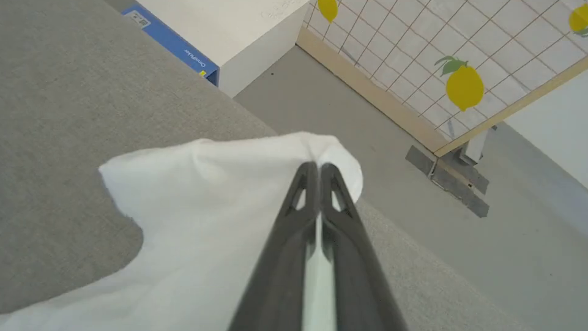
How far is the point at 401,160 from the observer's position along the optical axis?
0.74 m

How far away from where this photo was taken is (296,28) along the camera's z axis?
2.308 feet

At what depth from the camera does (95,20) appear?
251 millimetres

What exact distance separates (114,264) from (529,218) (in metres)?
0.95

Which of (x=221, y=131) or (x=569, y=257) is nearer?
(x=221, y=131)

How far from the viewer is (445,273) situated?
0.26m

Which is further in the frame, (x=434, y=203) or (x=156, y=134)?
(x=434, y=203)

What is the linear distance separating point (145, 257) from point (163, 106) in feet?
0.38

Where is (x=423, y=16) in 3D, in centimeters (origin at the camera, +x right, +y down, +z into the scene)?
(24.1, -27.7, 53.0)

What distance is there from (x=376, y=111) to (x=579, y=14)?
0.44 meters

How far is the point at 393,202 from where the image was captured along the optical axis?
692mm

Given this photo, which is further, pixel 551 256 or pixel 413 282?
pixel 551 256

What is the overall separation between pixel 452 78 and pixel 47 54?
0.63 metres

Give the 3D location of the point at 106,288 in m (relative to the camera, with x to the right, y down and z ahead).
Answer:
(-0.099, 0.065, 0.166)

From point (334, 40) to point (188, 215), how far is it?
0.64m

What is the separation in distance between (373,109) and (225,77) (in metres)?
0.39

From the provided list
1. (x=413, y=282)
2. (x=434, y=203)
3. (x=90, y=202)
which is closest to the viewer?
(x=90, y=202)

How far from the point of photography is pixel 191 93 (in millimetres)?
252

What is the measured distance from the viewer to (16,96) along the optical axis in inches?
7.92

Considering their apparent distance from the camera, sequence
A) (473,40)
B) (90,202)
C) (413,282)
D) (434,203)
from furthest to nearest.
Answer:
(434,203) → (473,40) → (413,282) → (90,202)

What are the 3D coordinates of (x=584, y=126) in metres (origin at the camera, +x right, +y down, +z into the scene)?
(0.633, -0.082, 0.613)

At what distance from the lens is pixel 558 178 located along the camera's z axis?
0.78 m

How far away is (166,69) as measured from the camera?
0.831 feet
